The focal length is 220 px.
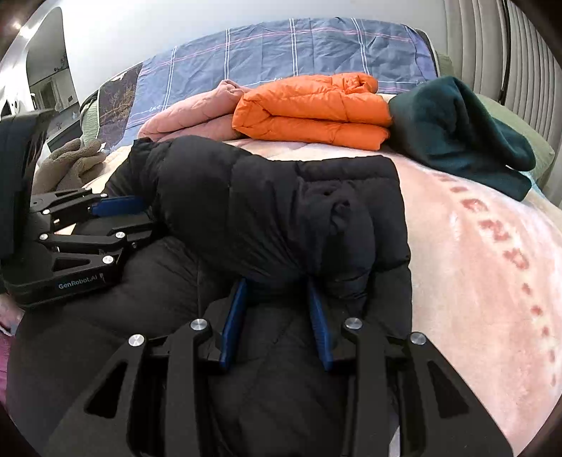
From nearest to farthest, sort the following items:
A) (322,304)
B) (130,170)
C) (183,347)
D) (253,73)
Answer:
(183,347) < (322,304) < (130,170) < (253,73)

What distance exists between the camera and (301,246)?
98 millimetres

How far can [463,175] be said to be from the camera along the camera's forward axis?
201 mm

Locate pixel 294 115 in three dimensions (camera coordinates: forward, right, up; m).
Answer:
(0.259, 0.018, 0.147)

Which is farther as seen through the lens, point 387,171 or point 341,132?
point 341,132

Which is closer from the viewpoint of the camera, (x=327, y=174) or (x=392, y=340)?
(x=392, y=340)

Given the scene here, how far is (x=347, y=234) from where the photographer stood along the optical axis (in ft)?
0.309

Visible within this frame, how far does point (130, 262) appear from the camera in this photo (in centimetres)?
11.7

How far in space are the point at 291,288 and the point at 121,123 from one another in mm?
1353

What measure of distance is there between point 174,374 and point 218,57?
1133 millimetres

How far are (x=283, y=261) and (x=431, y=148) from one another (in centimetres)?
23.7

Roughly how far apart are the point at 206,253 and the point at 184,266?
0.022m

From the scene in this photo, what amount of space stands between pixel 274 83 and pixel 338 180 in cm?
24.4

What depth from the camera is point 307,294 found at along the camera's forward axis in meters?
0.103

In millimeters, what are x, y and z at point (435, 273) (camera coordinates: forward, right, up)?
(117, 102, -30)

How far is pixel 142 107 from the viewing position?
2.683ft

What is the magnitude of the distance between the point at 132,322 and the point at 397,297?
138 millimetres

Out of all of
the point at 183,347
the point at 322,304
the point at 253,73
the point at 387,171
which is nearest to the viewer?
the point at 183,347

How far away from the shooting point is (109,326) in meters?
0.083

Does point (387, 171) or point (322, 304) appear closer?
point (322, 304)

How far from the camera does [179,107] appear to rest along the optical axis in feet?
1.016

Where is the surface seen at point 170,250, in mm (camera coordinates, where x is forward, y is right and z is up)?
(131, -73, -14)

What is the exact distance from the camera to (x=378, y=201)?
0.332ft
